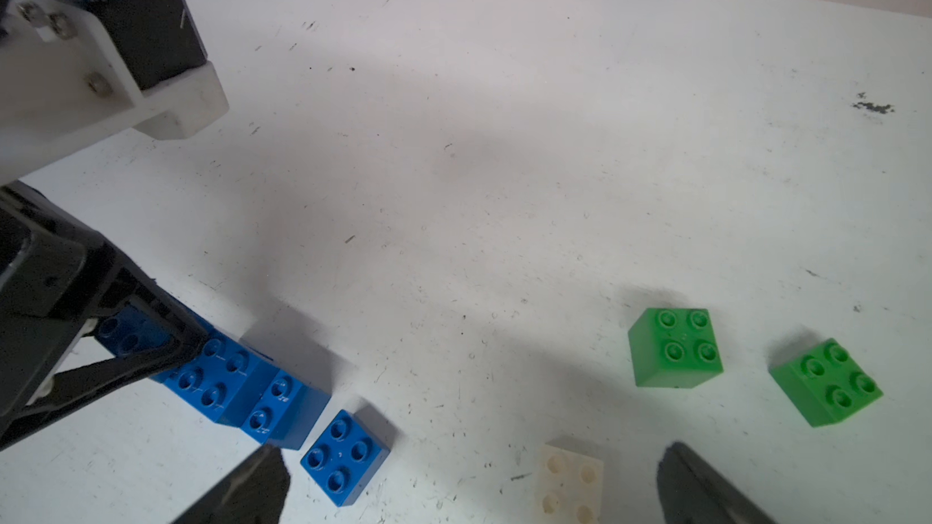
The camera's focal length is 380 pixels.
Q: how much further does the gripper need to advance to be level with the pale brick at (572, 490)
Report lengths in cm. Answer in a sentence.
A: For the fingertips to be even with the pale brick at (572, 490), the arm must advance 5.4 centimeters.
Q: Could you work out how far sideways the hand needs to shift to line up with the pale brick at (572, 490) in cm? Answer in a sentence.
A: To be in line with the pale brick at (572, 490), the fingertips should slide 4.8 centimeters right.
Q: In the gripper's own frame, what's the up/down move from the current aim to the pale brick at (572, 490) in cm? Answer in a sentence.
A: In the end effector frame, the vertical misalignment between the approach axis and the pale brick at (572, 490) is 9.4 centimeters down.
